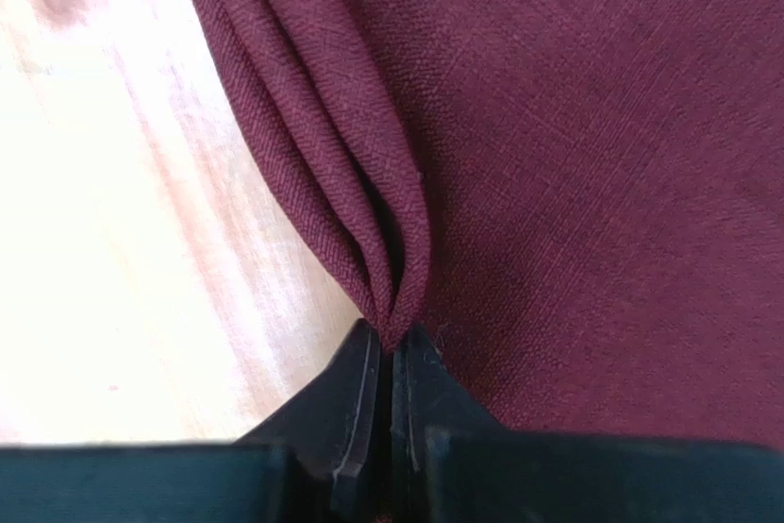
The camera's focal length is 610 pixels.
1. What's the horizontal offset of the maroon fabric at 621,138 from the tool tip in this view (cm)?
Right by 5.6 cm.
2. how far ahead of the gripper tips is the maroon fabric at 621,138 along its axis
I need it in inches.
Roughly 1.2 in.
